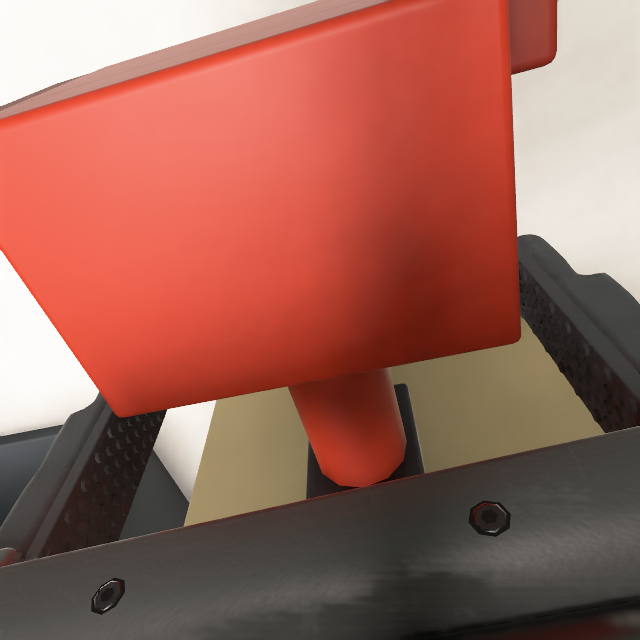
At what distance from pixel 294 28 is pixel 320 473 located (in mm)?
136

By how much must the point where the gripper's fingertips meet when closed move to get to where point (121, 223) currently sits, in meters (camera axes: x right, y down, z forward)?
(-0.036, -0.017, -0.070)

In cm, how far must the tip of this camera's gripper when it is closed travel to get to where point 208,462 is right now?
15.2

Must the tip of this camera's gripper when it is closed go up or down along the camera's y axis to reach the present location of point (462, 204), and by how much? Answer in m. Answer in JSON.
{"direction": "up", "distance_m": 0.019}

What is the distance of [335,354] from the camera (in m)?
0.101

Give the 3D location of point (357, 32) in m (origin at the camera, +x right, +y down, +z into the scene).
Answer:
(0.005, -0.039, 0.068)

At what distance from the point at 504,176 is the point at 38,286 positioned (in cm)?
8.4

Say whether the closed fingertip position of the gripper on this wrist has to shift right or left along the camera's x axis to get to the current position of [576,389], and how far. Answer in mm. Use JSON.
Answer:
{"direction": "right", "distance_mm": 55}

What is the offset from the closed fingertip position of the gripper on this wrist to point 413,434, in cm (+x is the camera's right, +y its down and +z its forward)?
(3.1, 4.0, 1.8)

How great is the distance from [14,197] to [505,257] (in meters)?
0.084

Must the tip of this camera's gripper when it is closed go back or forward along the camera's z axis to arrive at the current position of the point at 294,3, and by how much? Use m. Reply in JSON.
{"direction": "forward", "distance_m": 0.070}

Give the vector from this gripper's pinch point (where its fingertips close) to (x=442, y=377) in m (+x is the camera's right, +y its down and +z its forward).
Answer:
(0.067, 0.032, 0.121)

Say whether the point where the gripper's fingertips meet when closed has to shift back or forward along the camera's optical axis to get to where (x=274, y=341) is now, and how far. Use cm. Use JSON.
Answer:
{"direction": "back", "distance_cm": 5.6}

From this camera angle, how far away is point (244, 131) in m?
0.076

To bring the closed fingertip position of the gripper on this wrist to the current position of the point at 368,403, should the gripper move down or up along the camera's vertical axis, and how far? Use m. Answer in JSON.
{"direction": "down", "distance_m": 0.024}

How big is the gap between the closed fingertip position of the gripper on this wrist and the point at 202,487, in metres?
0.148

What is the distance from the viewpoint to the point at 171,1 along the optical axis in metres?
0.225

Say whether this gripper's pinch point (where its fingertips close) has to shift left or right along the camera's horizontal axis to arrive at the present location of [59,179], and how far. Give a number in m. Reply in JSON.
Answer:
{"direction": "left", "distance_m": 0.044}

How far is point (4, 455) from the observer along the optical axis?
0.388m

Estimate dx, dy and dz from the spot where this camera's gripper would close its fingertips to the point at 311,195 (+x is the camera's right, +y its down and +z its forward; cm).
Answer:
(-0.3, -2.0, -7.3)
